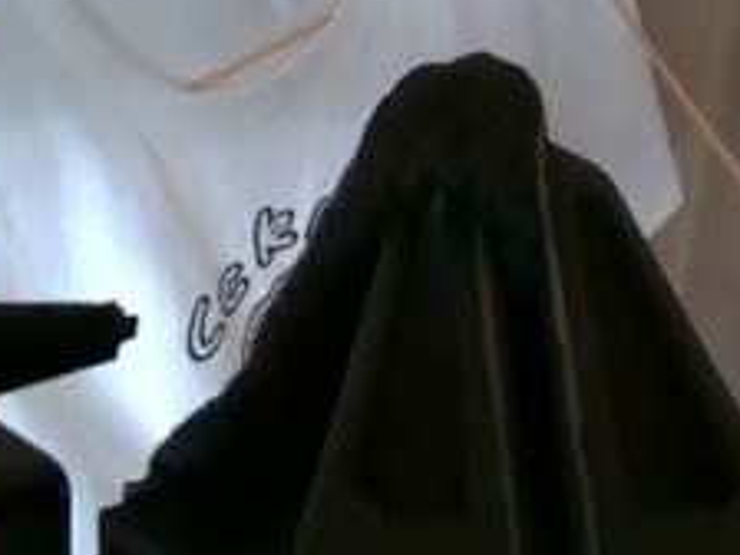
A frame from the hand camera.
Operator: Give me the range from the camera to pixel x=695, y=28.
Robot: 705 millimeters.
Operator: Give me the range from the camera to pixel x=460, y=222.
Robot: 110 millimeters.
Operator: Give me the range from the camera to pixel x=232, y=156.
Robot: 558 millimeters.
